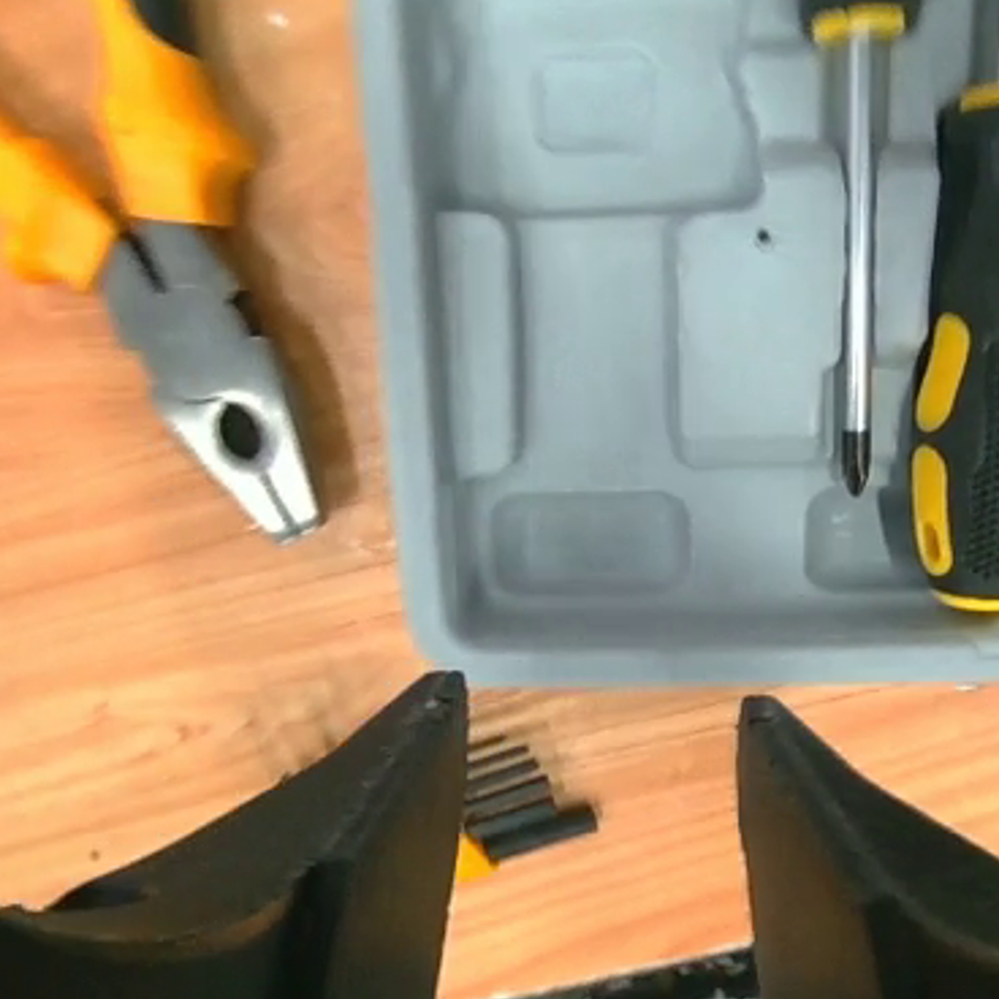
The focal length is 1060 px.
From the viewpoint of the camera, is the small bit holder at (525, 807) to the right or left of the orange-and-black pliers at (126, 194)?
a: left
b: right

b

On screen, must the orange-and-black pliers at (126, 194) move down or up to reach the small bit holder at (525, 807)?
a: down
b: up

a

